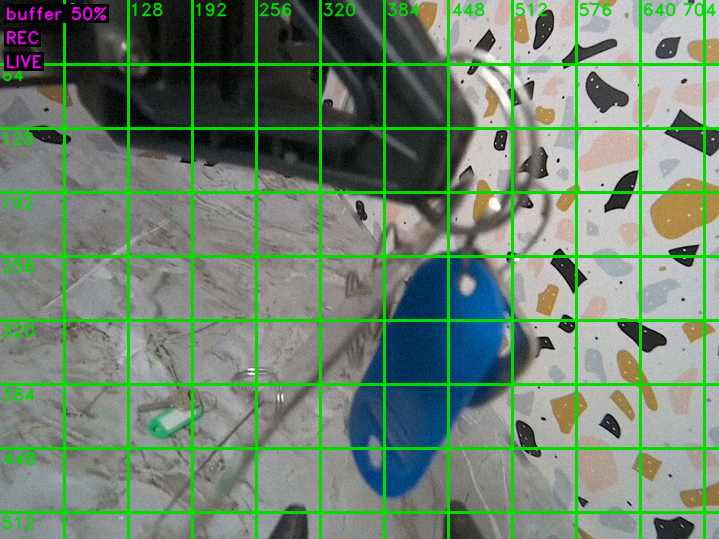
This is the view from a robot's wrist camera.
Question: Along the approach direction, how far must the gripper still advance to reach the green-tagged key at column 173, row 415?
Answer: 9.2 in

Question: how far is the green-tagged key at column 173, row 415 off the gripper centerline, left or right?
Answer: left: 7.2 in

